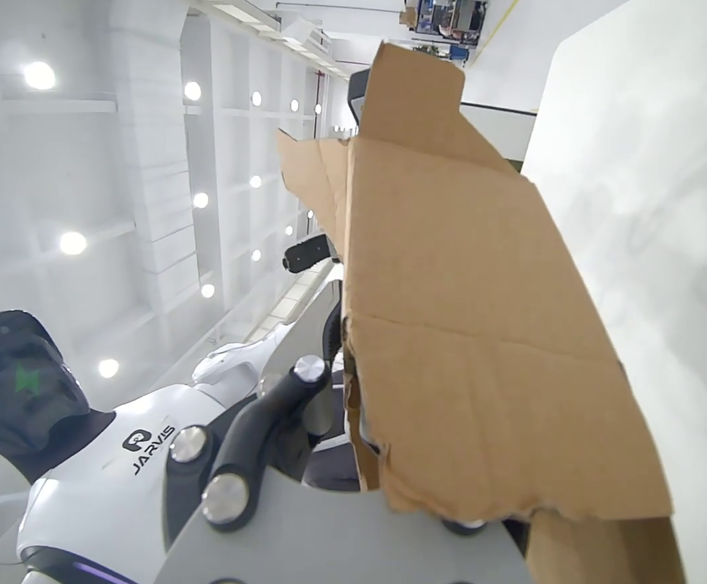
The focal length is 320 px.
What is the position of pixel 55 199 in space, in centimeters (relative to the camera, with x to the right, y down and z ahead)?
(-335.8, -103.3, 342.2)

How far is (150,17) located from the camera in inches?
139.67

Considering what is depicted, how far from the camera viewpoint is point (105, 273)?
4.02 meters

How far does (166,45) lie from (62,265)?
10.172ft

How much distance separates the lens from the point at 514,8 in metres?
2.87

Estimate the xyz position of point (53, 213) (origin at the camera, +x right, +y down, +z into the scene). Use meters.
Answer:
(-3.374, -0.876, 3.435)

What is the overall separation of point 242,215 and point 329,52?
408.0 centimetres

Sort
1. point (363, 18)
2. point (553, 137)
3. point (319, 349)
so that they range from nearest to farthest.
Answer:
point (319, 349) < point (553, 137) < point (363, 18)

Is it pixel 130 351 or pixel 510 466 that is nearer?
pixel 510 466

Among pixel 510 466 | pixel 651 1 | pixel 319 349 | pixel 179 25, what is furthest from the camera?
pixel 179 25

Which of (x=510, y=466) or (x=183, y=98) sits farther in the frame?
(x=183, y=98)

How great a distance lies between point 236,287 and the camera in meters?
5.82

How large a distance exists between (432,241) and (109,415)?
61.2 cm

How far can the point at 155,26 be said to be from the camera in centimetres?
366.3

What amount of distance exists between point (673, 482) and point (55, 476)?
657 mm

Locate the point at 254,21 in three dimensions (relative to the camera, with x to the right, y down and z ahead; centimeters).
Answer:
(-149.8, -405.5, 444.3)

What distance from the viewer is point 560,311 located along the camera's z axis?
81mm

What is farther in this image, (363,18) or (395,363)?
(363,18)

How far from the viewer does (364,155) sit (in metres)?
0.11

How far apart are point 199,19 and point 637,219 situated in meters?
5.97

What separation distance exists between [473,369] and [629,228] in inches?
12.98

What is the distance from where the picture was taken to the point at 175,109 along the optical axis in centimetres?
429.5

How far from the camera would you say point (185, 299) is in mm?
4938
